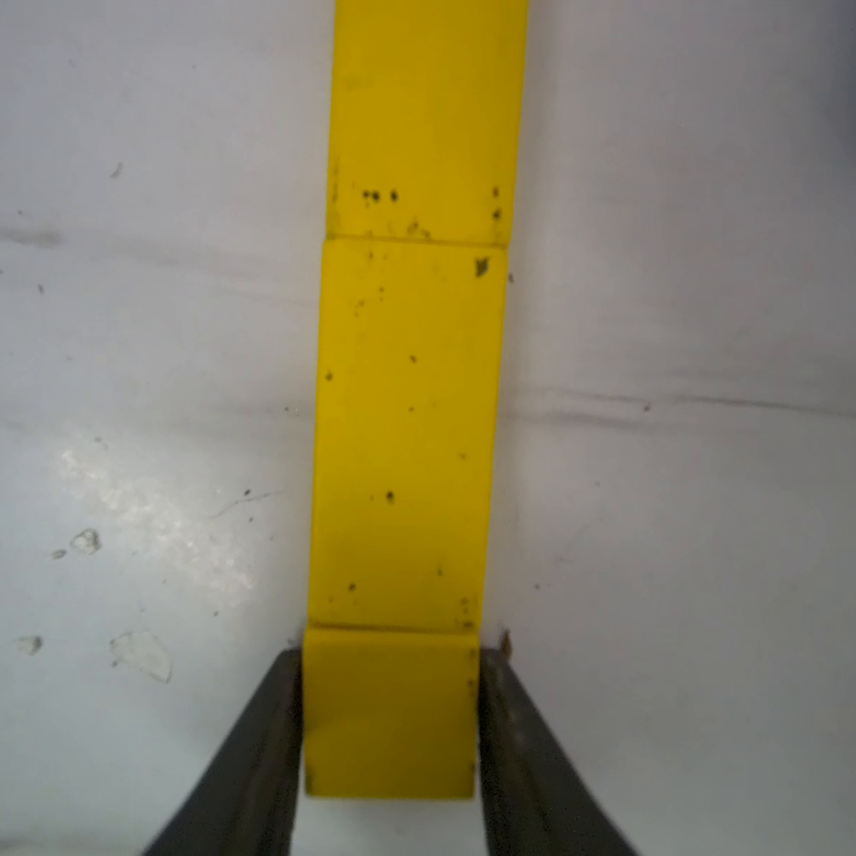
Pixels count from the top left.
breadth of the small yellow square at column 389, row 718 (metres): 0.030
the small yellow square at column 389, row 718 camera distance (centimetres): 8.3
